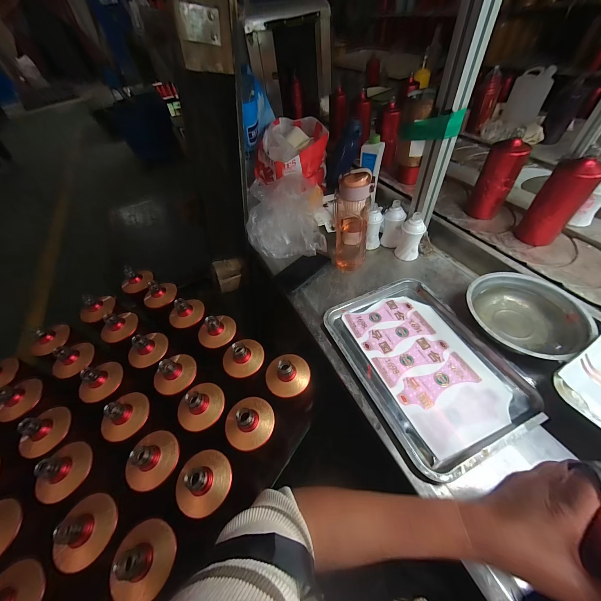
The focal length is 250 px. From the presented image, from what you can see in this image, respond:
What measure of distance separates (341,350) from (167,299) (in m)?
0.434

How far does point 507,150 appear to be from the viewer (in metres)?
0.604

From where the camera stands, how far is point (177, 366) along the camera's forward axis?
471 mm

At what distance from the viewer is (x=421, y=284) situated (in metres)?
0.587

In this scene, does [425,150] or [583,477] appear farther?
[425,150]

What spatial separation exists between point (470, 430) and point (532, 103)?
139.8 centimetres

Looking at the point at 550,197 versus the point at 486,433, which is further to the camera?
the point at 550,197

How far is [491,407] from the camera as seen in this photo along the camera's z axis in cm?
42.2

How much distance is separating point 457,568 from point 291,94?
5.713 ft

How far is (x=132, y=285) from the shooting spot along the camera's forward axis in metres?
0.652

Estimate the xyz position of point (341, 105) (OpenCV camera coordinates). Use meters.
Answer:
(0.174, -0.828, 1.078)

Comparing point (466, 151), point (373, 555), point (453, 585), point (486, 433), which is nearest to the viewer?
point (373, 555)

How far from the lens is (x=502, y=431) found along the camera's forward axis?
1.292ft

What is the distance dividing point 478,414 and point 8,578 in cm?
68.1

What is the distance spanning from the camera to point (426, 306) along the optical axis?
0.561m

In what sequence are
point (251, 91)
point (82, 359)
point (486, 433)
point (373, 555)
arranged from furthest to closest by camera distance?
point (251, 91), point (82, 359), point (486, 433), point (373, 555)

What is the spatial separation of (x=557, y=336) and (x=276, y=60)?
4.952 ft

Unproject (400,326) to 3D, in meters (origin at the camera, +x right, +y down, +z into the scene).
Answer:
(0.211, 0.055, 0.538)

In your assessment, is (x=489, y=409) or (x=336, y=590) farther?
(x=489, y=409)

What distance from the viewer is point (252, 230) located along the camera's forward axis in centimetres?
67.1

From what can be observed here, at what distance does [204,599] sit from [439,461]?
0.340m

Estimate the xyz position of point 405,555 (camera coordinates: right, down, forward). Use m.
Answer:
(0.103, 0.250, 0.249)

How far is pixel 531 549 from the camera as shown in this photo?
22.2 cm
